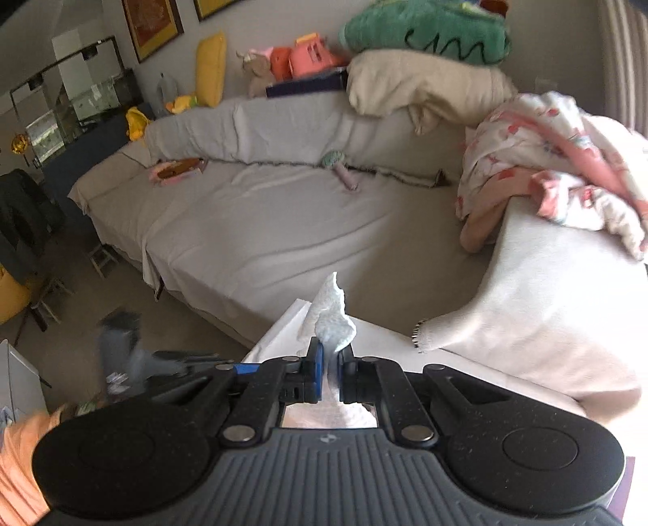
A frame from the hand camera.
i need the depth for point (520, 80)
=> 64.3 centimetres
How far does point (272, 256) lie from the point of view of this shot?
=> 71.0 centimetres
Could you tell me how far apart point (366, 197) and point (272, 84) really are?
=> 59.4 centimetres
Depth estimate for point (418, 470), please.
=> 4.6 centimetres
i need the depth for point (548, 444)
=> 4.4 centimetres
What is the depth value of point (366, 197)?
=> 80.6 centimetres
I want to know how far point (272, 84) is from the camera.
=> 94.7 centimetres
